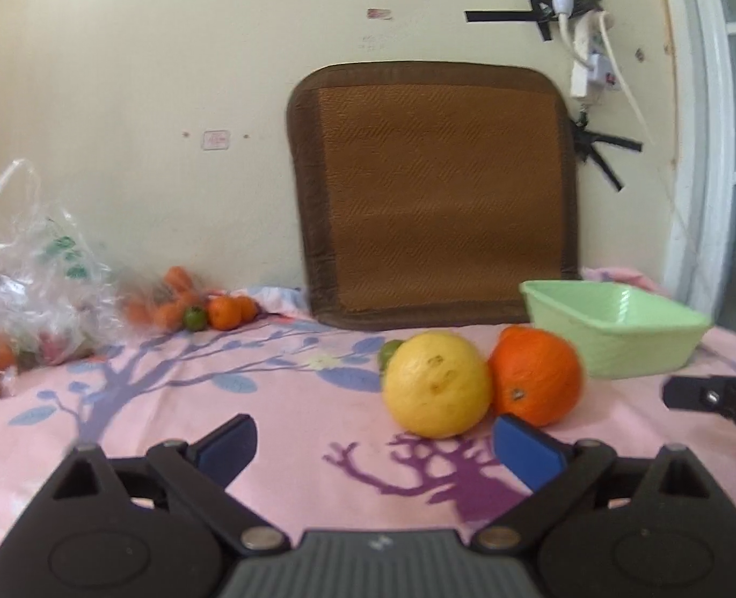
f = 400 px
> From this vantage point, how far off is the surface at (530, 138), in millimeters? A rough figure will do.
About 472 mm.
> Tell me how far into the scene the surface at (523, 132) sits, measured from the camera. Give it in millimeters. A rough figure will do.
About 470 mm.
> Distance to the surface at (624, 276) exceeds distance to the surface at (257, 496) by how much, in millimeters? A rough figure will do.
About 365 mm.
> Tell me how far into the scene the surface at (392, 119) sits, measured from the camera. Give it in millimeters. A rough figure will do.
About 447 mm.
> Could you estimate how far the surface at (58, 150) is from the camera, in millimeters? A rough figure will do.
About 388 mm.
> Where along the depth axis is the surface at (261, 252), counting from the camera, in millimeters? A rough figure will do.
About 485 mm.
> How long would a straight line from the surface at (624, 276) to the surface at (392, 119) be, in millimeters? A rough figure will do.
About 428 mm.
